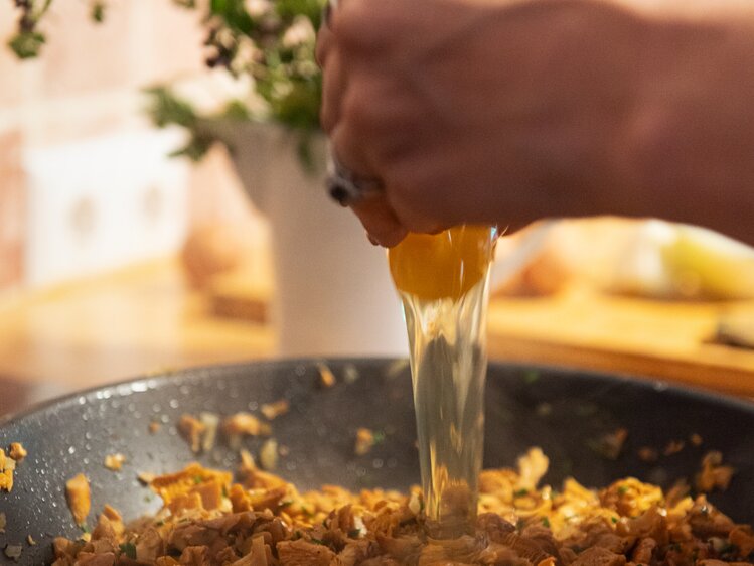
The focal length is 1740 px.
Taking its longest dimension, the stream of egg white at pixel x=449, y=402 measures about 9 cm.
The stream of egg white at pixel x=449, y=402 measures 3 cm across.
Measured in 3D, the distance from the white vase at pixel x=315, y=251 to the golden yellow yolk at pixel x=441, y=262 is 37 cm.
From one end to the other, the golden yellow yolk at pixel x=441, y=262 is roughly 4 cm.
